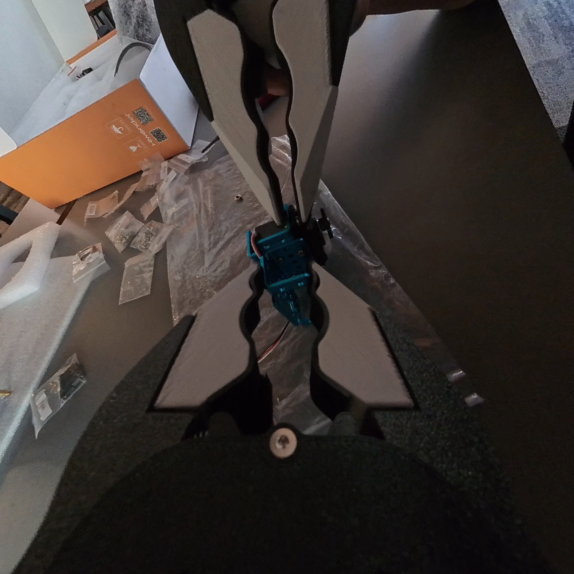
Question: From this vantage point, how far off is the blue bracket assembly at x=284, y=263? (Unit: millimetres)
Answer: Roughly 153 millimetres from the viewpoint.

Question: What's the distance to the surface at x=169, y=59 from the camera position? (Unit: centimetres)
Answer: It's roughly 32.8 centimetres from the lens.

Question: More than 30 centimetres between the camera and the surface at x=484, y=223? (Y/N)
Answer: N.

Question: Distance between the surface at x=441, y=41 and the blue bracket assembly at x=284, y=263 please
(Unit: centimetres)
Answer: It's about 31.1 centimetres.

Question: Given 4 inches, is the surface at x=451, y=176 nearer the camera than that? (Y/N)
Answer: N.

